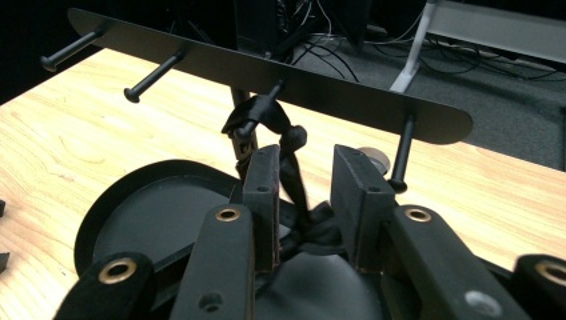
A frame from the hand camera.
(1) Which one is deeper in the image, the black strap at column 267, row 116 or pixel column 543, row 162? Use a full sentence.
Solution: Of pixel column 543, row 162 and the black strap at column 267, row 116, the one farther from the camera is pixel column 543, row 162.
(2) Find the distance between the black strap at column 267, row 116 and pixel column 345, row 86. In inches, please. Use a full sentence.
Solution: From the black strap at column 267, row 116 to pixel column 345, row 86 it is 1.6 in.
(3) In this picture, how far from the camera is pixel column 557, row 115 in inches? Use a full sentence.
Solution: The distance from the camera to pixel column 557, row 115 is 52.0 in.
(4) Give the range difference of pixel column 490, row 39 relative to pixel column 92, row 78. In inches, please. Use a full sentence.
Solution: The front-to-back separation from pixel column 92, row 78 back to pixel column 490, row 39 is 30.6 in.
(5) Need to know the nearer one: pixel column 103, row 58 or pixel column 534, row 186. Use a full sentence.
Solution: Of pixel column 534, row 186 and pixel column 103, row 58, the one nearer the lens is pixel column 534, row 186.
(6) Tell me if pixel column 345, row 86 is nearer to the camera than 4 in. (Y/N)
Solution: N
